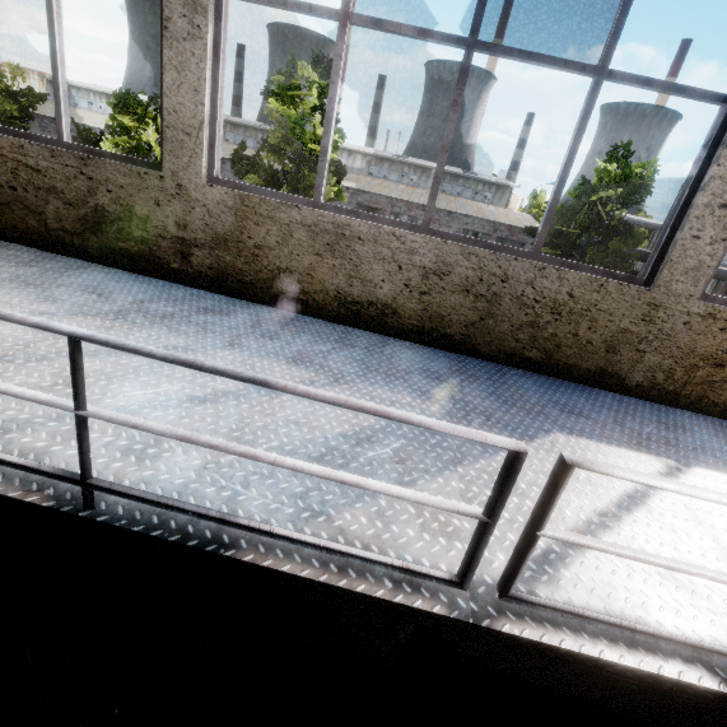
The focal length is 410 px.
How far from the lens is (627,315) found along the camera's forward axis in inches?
128

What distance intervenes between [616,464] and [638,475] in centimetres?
159

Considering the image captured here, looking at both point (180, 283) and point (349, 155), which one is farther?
point (349, 155)

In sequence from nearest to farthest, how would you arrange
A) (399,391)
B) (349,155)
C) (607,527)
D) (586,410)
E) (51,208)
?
(607,527) → (399,391) → (586,410) → (51,208) → (349,155)

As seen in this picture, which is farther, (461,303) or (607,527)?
(461,303)

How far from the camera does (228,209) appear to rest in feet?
11.3

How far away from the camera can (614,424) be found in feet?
9.65

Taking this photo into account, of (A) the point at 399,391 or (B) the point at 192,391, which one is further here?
(A) the point at 399,391

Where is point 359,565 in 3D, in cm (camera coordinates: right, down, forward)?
(-1, 72, 146)

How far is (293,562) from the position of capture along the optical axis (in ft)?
4.67

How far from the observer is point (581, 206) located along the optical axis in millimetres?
18309

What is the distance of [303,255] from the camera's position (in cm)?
349

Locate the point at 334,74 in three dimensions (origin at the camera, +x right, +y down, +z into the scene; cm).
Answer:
(-21, -214, 300)

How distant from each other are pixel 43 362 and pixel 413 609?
221 cm

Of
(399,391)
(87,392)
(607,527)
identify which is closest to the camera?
(607,527)

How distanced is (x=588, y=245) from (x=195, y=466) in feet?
73.0

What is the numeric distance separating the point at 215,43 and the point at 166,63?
1.33 feet

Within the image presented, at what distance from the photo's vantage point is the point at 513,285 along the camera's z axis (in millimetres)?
3313

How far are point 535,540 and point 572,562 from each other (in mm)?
636

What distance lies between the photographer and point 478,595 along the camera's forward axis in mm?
1443

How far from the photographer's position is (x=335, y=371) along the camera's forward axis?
2816 millimetres

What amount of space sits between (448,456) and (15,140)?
14.2ft

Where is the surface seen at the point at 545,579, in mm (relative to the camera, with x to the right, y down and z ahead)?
(703, 832, 1559)
